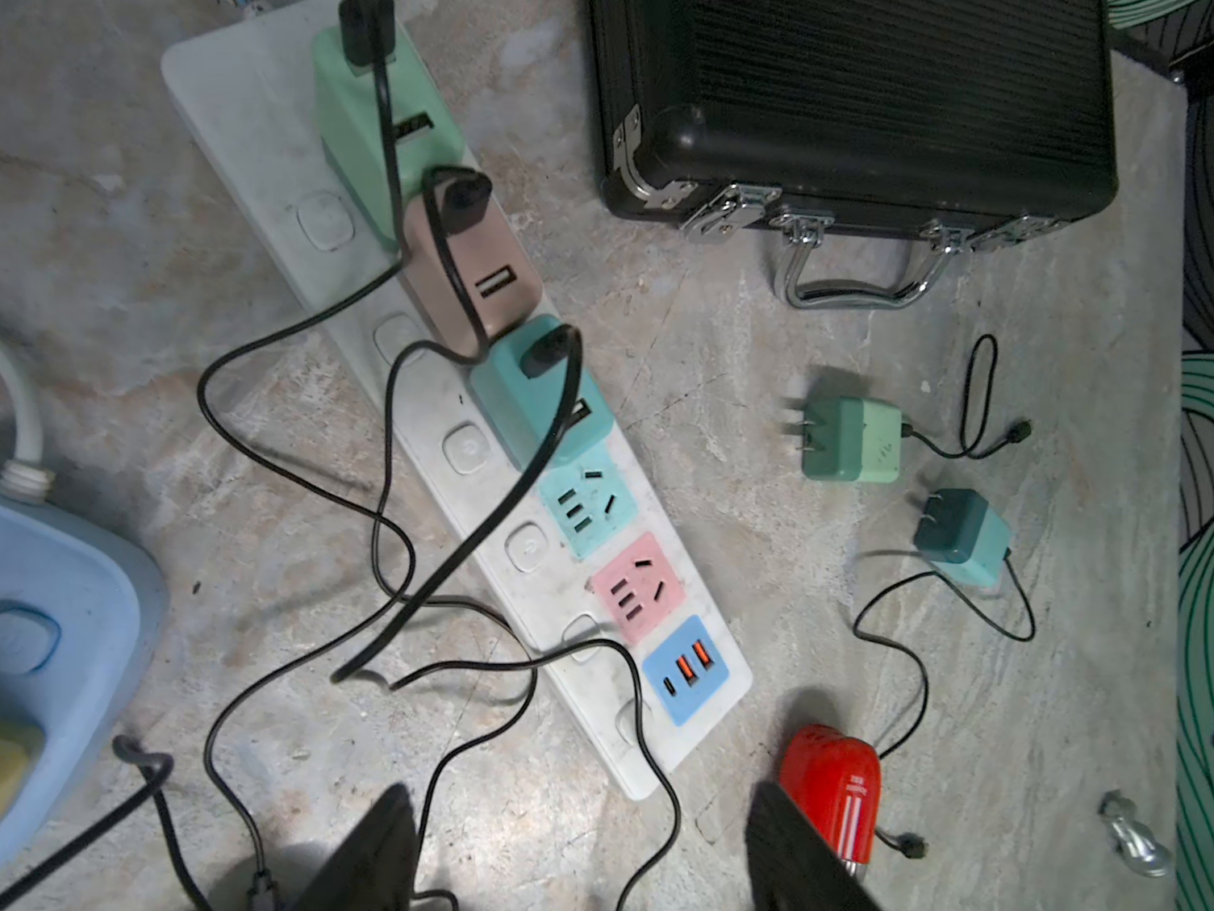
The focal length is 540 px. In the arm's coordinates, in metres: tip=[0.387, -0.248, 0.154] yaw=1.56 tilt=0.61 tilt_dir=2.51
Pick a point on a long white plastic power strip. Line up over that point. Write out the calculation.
Long white plastic power strip: pixel (528, 545)
Going straight down, the gripper lands at: (452, 628)
Gap right in the image ≈ 0.024 m
Gap up in the image ≈ 0.033 m
Image right, in the arm's axes = (cos(yaw), sin(yaw)) = (cos(1.56), sin(1.56)) = (0.011, 1.000)
Image up, in the arm's axes = (-sin(yaw), cos(yaw)) = (-1.000, 0.011)
Move = gap right * image right + gap up * image up = 0.024 * (0.011, 1.000) + 0.033 * (-1.000, 0.011) = (-0.033, 0.024) m
Goal = tip + move = (0.387, -0.248) + (-0.033, 0.024) = (0.354, -0.224) m
Length of the move = sqrt((-0.033)^2 + 0.024^2) = 0.041 m
Already lined up (within 0.02 m)? 0.041 >= 0.02, so no
